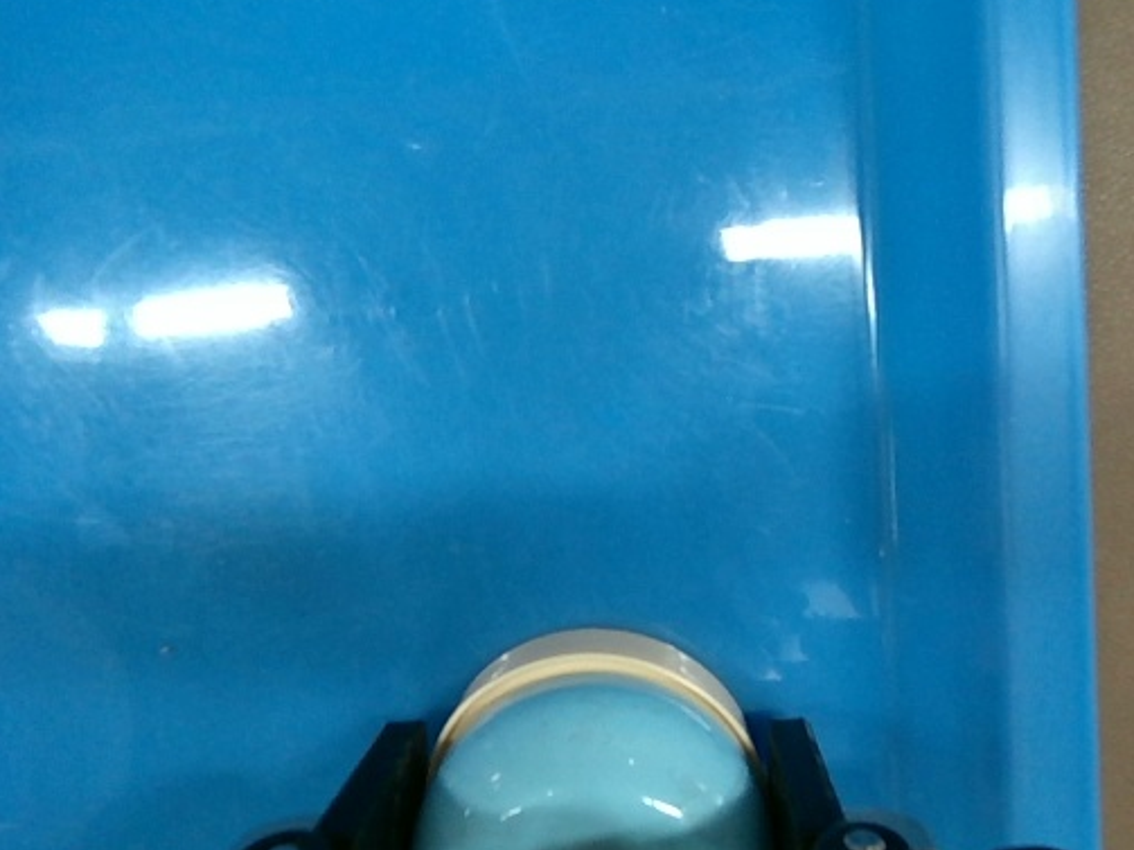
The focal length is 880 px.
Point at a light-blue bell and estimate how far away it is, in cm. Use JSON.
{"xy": [596, 808], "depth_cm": 12.6}
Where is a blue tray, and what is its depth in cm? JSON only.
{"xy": [1031, 346], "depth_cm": 12.9}
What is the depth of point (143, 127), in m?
0.15
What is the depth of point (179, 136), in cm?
15.3
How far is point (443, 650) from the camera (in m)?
0.16
